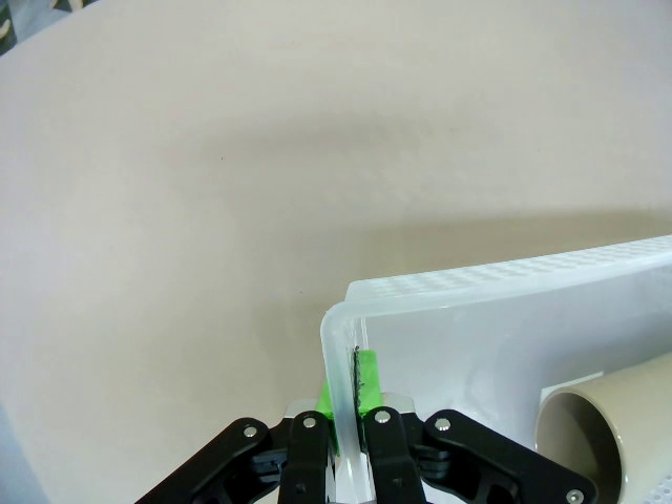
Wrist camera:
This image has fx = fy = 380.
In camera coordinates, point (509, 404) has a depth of 20.2 centimetres.
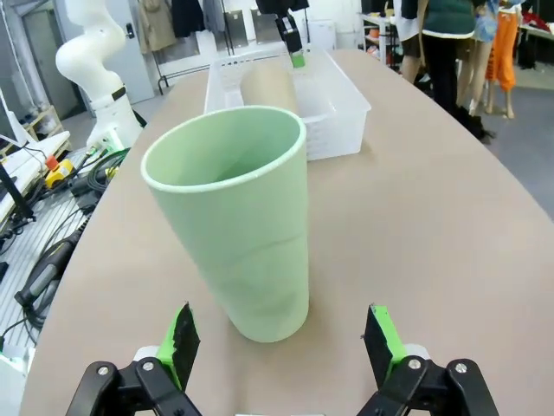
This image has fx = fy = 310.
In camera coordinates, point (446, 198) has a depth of 32.5 centimetres.
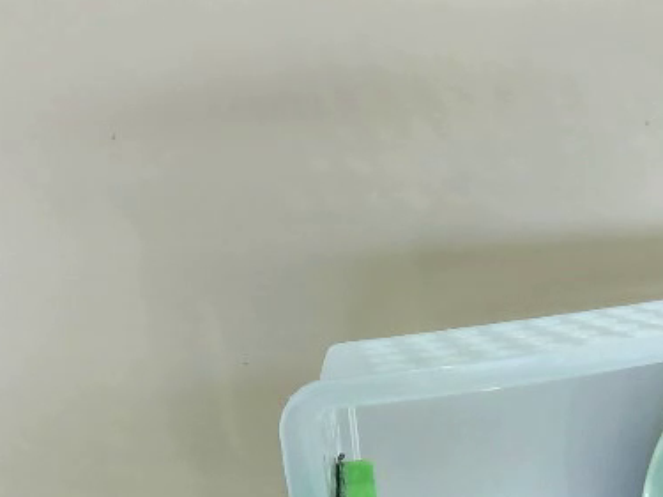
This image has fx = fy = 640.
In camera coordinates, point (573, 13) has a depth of 19.4 centimetres.
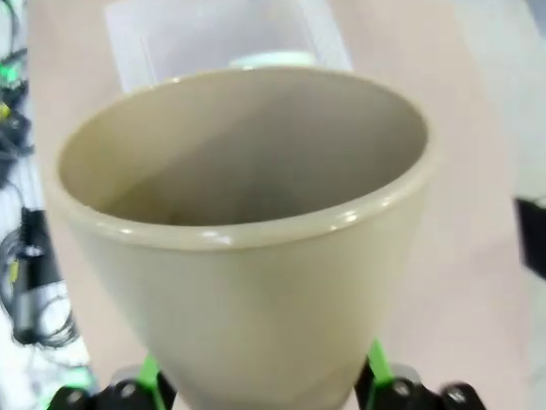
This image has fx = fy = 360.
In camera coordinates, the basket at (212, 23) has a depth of 40.8 centimetres.
